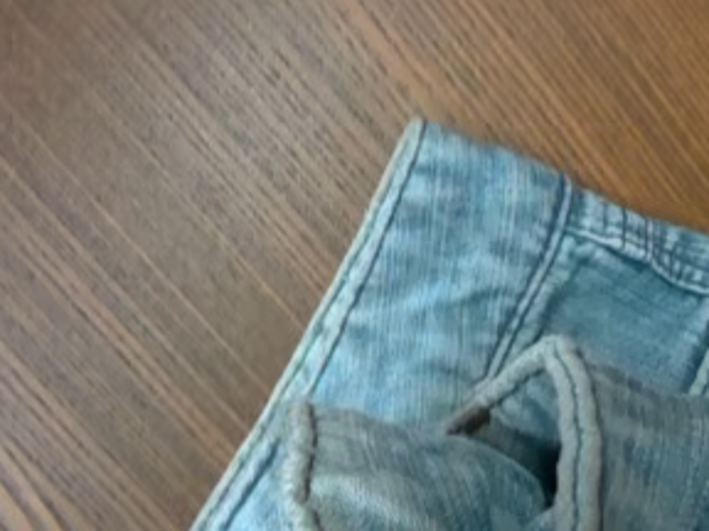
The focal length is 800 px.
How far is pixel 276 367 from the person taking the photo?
198mm

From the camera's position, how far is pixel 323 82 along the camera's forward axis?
0.21 meters

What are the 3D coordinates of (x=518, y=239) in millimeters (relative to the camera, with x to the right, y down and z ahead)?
(41, -6, 197)

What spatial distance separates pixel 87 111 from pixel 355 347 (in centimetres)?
8.6

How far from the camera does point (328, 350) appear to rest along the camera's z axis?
7.76 inches

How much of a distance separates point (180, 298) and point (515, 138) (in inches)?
3.61

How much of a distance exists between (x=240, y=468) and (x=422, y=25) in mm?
119

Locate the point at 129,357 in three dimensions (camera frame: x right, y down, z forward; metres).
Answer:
(-0.052, 0.022, 0.200)

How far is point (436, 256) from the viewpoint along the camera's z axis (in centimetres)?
19.8

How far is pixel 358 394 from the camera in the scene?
19.4cm

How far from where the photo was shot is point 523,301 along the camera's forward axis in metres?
0.20

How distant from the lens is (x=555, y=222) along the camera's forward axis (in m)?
0.20

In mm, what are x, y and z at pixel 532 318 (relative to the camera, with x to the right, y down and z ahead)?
(45, 13, 195)

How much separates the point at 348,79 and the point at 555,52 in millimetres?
54

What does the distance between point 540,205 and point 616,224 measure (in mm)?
20

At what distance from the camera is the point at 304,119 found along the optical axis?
0.677 ft

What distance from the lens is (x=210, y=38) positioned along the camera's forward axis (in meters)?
0.21
